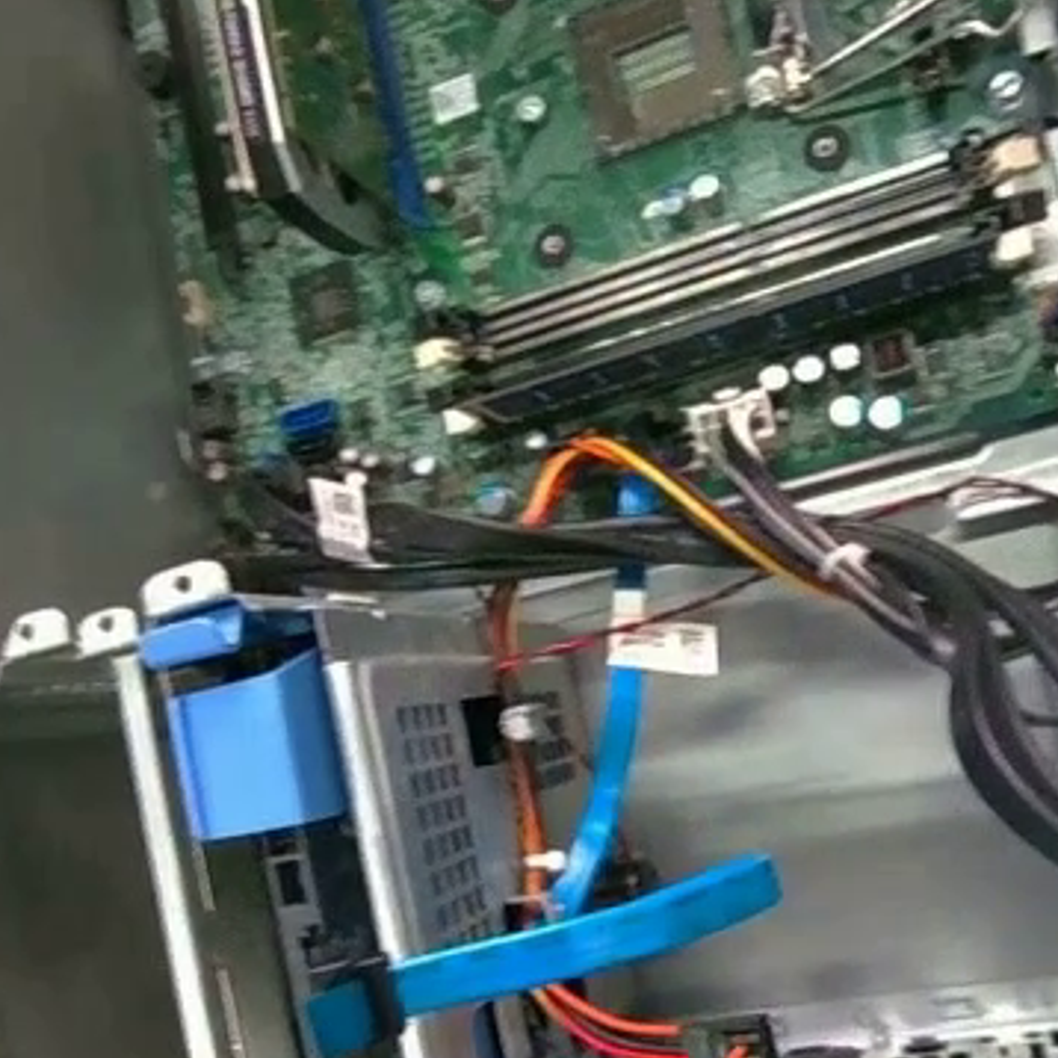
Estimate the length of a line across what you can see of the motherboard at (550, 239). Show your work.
Actual size ≈ 25.3 cm
Edge pixels: (175, 239), (1053, 239)
Size in pixels = 1053 - 175 = 878 px
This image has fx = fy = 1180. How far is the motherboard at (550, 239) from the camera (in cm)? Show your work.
Distance = focal length × actual size / size in pixels = 1180 × 25.3 / 878 = 34.0 cm
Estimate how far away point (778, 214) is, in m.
0.299
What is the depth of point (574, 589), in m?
0.328
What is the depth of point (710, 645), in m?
0.277
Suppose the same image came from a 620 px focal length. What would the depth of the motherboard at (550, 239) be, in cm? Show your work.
Distance = focal length × actual size / size in pixels = 620 × 25.3 / 878 = 17.9 cm
